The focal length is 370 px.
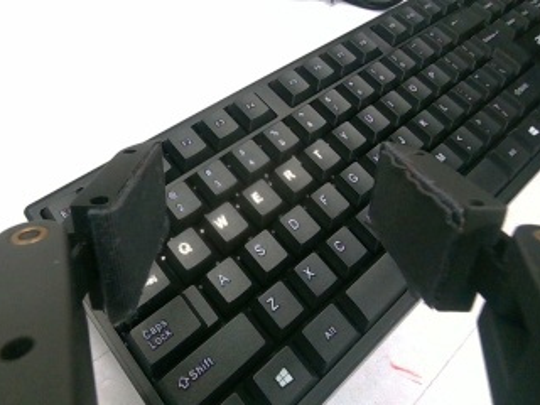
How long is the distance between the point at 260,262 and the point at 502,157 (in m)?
0.140

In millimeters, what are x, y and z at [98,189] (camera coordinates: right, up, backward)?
(-38, 3, -79)

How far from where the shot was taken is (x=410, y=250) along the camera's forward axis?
3.68 inches

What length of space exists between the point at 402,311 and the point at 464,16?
0.660 feet

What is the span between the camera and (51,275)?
0.203ft

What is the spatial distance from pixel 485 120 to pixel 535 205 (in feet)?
0.178

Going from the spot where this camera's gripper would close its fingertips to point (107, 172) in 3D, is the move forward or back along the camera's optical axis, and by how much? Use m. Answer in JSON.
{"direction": "back", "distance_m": 0.020}

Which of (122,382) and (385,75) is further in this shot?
(385,75)

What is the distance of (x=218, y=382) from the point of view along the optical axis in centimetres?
12.2

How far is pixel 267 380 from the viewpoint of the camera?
0.411 ft

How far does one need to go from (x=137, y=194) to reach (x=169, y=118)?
114mm

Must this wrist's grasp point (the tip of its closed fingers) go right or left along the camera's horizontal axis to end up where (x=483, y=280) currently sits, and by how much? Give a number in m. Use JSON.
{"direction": "right", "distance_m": 0.046}

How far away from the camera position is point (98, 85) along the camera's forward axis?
0.631 feet

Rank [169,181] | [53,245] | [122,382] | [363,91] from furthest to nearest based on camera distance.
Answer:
[363,91] > [169,181] > [122,382] > [53,245]

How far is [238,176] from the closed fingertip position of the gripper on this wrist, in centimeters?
5.6

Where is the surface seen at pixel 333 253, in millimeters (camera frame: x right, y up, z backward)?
(25, -21, -152)

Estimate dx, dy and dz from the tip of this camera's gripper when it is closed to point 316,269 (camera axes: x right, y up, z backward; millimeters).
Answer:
(21, -31, -39)

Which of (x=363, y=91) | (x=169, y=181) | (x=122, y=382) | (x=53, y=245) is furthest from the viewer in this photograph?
(x=363, y=91)

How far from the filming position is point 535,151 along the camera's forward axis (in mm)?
202

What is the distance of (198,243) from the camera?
141mm

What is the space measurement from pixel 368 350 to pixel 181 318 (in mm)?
72

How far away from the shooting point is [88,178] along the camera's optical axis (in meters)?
0.147

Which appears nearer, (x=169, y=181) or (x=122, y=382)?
(x=122, y=382)

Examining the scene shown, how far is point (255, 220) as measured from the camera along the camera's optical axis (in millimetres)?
153

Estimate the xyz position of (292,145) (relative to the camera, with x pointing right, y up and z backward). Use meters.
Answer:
(0.010, 0.026, -0.171)

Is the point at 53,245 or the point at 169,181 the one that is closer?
the point at 53,245

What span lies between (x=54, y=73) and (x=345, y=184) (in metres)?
0.165
